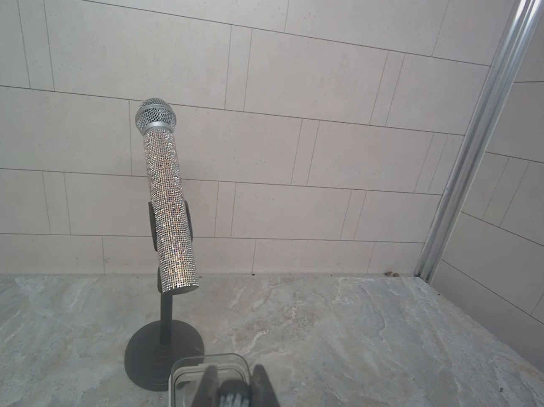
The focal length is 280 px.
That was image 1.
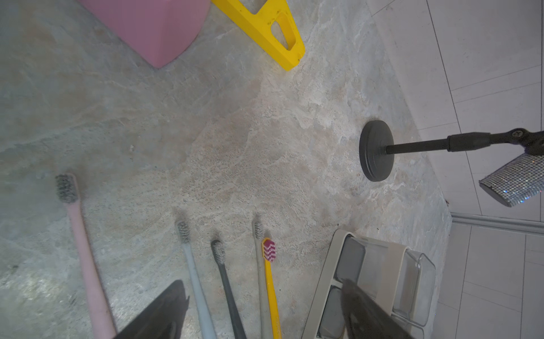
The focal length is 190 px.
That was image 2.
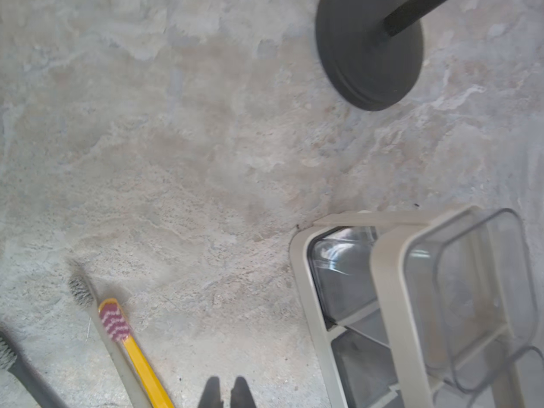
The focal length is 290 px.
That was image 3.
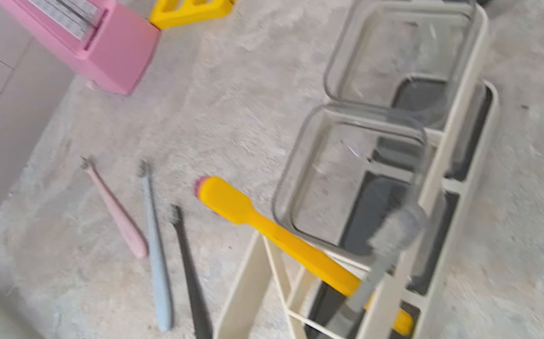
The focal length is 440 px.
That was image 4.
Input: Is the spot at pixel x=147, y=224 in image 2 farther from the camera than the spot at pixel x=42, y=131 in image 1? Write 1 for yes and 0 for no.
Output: 0
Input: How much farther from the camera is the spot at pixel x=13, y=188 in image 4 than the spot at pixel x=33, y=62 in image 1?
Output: 0.234 m.
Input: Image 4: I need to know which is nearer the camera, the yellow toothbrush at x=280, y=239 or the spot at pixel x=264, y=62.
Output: The yellow toothbrush at x=280, y=239.
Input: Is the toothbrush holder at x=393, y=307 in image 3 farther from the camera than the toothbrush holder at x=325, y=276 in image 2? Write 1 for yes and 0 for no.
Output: 0
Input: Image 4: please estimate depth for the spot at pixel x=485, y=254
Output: 0.286 m.
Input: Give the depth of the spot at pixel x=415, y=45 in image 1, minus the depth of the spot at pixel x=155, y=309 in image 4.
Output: 0.160 m.
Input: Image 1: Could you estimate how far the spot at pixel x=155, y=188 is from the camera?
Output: 0.296 m.
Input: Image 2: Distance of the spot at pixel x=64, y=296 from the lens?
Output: 0.133 m.
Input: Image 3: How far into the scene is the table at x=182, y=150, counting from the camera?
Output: 0.196 m.
